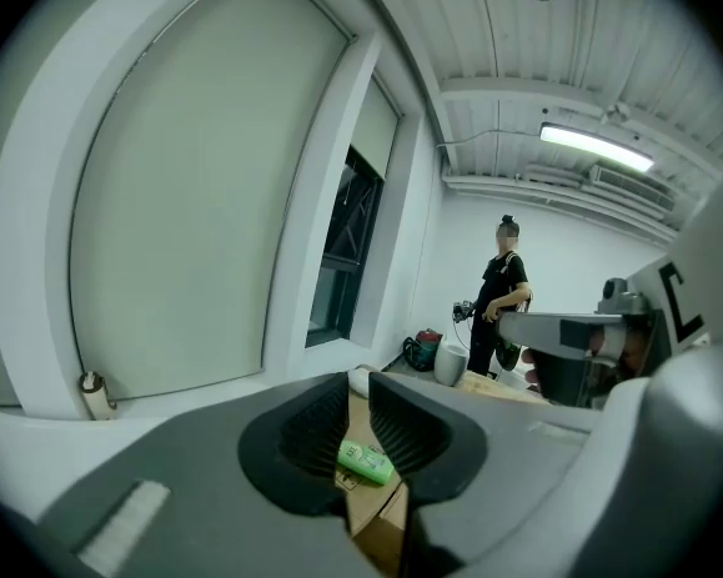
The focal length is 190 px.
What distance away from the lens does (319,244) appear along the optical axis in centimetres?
77.9

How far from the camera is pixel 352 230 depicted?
5.290 ft

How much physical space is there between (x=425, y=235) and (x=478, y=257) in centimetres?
98.1

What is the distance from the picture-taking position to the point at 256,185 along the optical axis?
648 millimetres

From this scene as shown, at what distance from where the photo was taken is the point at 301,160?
76.6 centimetres

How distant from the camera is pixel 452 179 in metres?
2.185

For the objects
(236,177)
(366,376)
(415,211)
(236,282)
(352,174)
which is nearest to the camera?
(236,177)

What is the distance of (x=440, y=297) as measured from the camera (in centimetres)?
262.7

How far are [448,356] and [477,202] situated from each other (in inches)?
86.65

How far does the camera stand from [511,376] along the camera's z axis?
1.618m

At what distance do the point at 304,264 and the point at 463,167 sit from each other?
290.1 centimetres

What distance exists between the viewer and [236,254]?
66.4 cm

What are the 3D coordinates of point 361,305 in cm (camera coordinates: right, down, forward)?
(-0.1, 14.0, 160.8)

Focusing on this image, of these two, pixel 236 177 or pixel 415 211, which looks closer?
pixel 236 177

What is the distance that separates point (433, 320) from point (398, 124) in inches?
97.68

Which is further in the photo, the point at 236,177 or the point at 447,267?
the point at 447,267

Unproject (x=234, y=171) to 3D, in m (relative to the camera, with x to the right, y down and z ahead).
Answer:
(-0.478, -0.439, 0.557)

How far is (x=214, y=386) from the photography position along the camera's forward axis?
0.678 metres

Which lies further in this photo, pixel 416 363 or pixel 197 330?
pixel 416 363

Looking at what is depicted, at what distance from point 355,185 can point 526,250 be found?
7.983 feet

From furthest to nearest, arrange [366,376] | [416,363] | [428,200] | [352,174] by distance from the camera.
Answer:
1. [416,363]
2. [428,200]
3. [352,174]
4. [366,376]

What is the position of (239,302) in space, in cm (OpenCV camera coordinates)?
(-51.9, 6.0, 71.9)

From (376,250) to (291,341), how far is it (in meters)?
1.031
